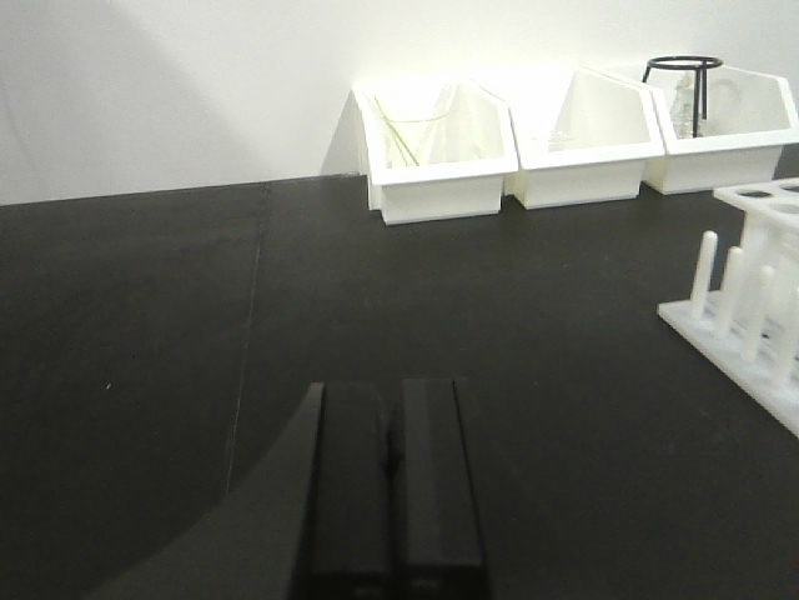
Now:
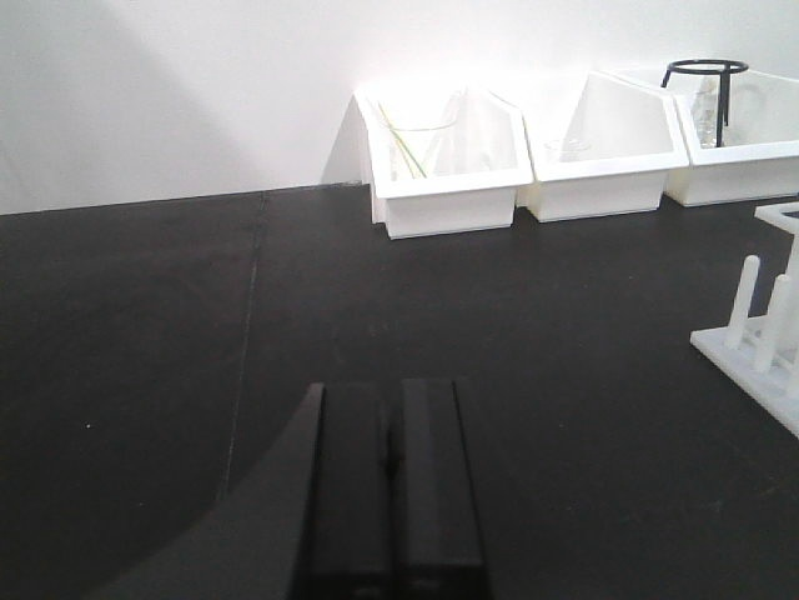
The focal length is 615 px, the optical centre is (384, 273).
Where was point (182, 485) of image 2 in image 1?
[197, 435]
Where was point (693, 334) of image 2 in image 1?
[660, 306]
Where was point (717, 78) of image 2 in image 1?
[693, 73]
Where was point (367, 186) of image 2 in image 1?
[364, 177]
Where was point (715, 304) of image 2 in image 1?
[685, 281]
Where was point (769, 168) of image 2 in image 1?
[742, 157]
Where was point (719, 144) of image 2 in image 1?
[696, 135]
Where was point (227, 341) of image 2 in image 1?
[234, 315]
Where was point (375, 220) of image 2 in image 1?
[371, 207]
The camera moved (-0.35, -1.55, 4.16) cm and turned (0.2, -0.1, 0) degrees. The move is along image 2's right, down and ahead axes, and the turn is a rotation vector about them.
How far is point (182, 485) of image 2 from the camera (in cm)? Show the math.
Match in image 1: (197, 435)
Lens distortion: small
Corrected for the turn = (197, 435) rotated by (-0.2, 0.1, 0) degrees = (198, 437)
Disparity in y = 437 - 485 = -48 px
Pixels from centre = 437 - 273 = 164 px
Depth = (focal length · move down - pixels from centre · move ahead) / disparity = (615 · (-1.55) - 164 · 4.16) / (-48) = (-953.25 - 682.24) / (-48) = -1635.49 / (-48) = 34.1 cm
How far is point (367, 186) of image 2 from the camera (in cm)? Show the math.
Match in image 1: (364, 177)
Lens distortion: small
Corrected for the turn = (364, 177) rotated by (-0.2, 0.1, 0) degrees = (365, 179)
Disparity in y = 179 - 186 = -7 px, too small to triangulate
Estimated depth ≈ 80.1 cm
